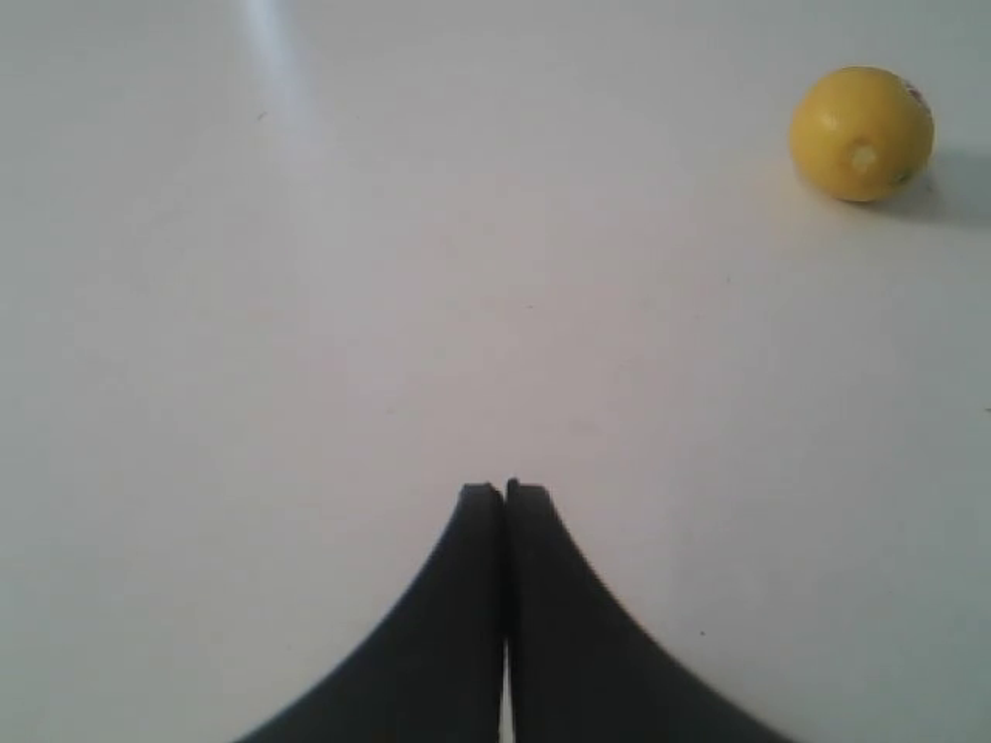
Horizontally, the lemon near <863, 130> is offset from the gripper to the right.
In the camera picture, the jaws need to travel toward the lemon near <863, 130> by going up.
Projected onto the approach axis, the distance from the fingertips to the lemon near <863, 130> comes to twenty-four centimetres.
